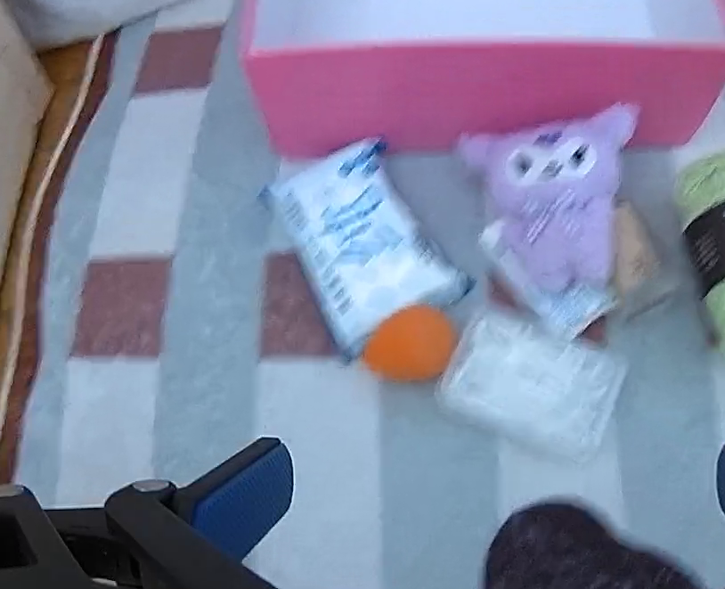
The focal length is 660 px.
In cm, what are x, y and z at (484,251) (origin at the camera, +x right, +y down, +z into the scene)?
(7.3, -2.6, 39.9)

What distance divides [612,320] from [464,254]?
9.8 centimetres

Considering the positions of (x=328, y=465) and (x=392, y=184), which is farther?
(x=392, y=184)

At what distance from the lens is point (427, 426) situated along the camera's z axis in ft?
1.19

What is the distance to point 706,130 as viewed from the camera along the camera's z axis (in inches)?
16.53

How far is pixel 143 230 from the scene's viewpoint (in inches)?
16.92

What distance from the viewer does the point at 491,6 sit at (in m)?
0.47

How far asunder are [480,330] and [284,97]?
174 millimetres

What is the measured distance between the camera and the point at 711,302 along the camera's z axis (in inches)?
13.08

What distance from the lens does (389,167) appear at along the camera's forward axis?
1.406 ft

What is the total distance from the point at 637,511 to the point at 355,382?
174 mm

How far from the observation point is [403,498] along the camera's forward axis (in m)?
0.35

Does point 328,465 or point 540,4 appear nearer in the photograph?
point 328,465

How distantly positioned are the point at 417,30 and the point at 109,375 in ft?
1.06

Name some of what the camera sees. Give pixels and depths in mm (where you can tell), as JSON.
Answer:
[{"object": "orange ball", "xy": [406, 339], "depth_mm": 352}, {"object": "white-and-blue tissue pack", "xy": [362, 244], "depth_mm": 386}, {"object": "purple plush", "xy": [559, 204], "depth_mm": 344}, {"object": "clear plastic case", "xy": [530, 387]}, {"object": "striped rug", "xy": [154, 239], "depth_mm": 427}, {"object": "pink box", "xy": [492, 100], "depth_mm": 370}]

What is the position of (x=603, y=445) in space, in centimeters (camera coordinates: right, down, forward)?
(13.2, 8.5, 34.6)

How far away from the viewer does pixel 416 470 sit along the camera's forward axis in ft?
1.16

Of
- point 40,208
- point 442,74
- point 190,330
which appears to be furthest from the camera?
point 40,208
